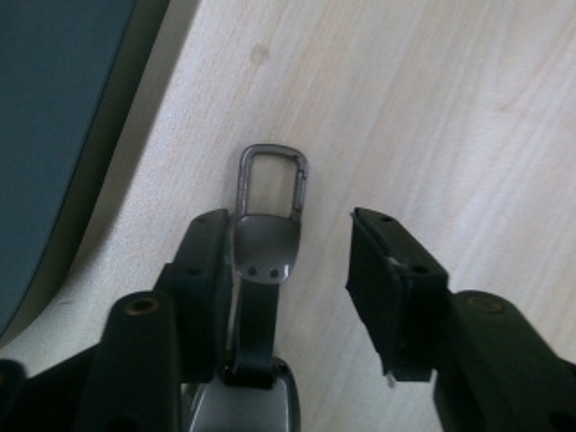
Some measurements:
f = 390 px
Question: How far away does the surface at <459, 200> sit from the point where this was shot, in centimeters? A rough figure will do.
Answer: 14 centimeters, roughly.

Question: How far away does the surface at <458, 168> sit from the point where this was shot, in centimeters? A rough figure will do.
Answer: 14 centimeters, roughly.

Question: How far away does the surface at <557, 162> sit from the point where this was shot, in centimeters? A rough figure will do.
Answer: 14 centimeters, roughly.

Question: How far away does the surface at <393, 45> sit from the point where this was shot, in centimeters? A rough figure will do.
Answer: 13 centimeters, roughly.

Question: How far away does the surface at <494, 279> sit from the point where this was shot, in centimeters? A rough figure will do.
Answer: 14 centimeters, roughly.

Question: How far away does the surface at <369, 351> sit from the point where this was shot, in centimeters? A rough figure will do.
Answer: 14 centimeters, roughly.

